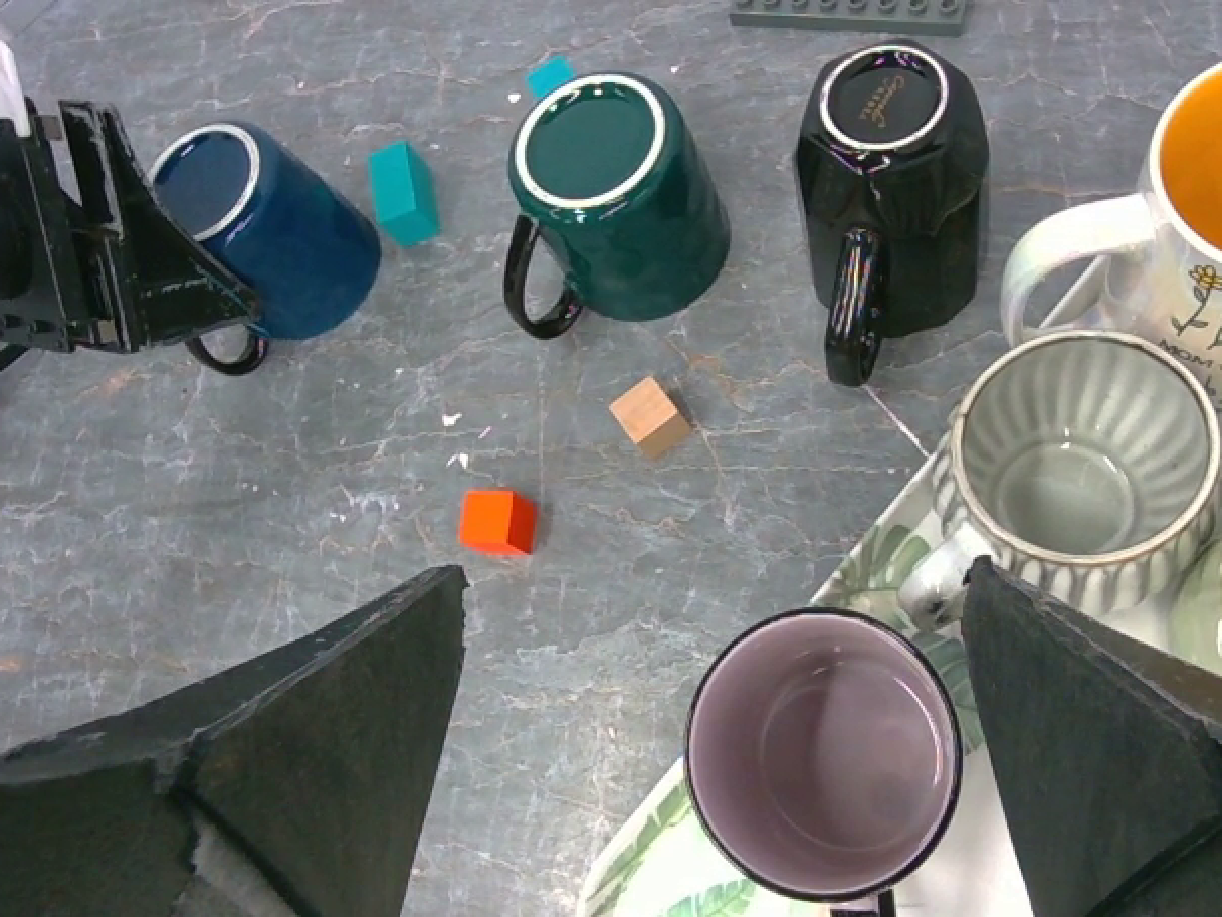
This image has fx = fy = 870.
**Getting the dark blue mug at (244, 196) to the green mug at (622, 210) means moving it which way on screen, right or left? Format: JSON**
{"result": "right"}

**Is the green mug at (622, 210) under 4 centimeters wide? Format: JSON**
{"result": false}

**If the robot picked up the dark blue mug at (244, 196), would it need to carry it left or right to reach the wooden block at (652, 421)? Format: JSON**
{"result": "right"}

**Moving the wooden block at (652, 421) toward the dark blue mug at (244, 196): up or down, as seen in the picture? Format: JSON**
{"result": "up"}

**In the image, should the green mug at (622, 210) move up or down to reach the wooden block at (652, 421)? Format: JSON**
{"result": "down"}

